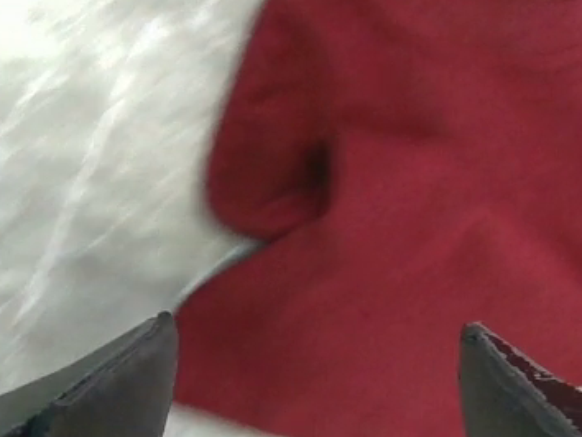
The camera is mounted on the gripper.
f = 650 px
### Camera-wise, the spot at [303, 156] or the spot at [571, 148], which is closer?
spot at [303, 156]

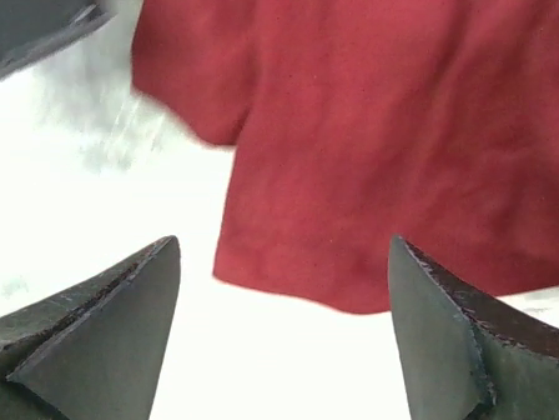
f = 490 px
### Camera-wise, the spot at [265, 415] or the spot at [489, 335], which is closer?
spot at [489, 335]

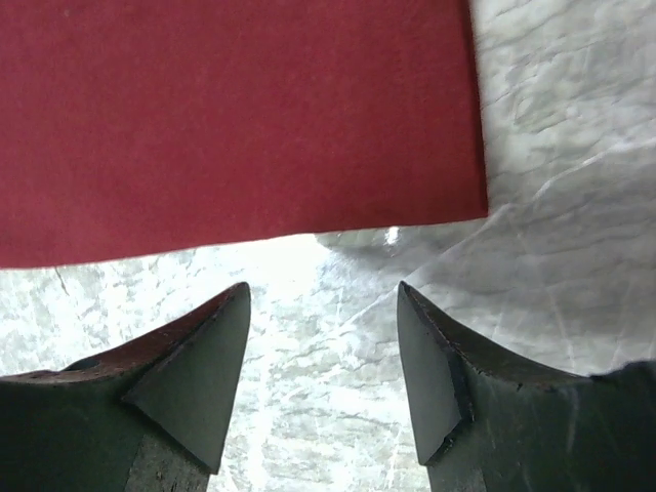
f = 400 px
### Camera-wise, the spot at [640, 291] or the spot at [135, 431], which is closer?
spot at [135, 431]

